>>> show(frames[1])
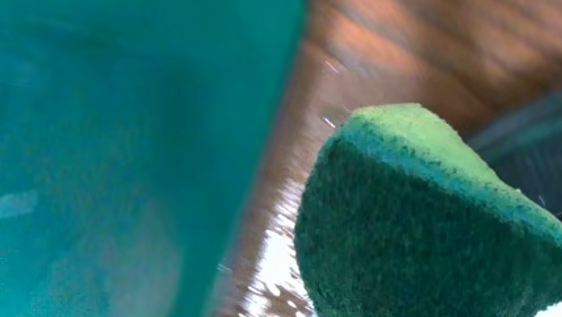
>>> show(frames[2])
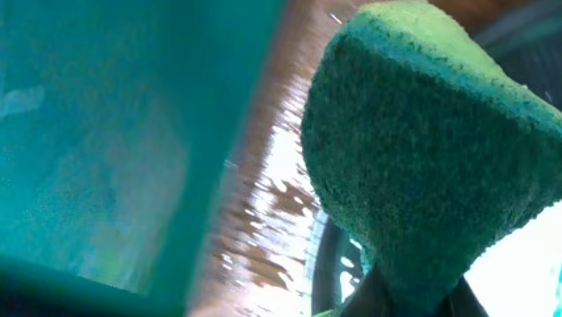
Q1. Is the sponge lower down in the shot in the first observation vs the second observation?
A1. yes

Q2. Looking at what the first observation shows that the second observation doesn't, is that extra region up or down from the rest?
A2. up

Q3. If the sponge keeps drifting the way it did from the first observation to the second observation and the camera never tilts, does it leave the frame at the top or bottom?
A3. top

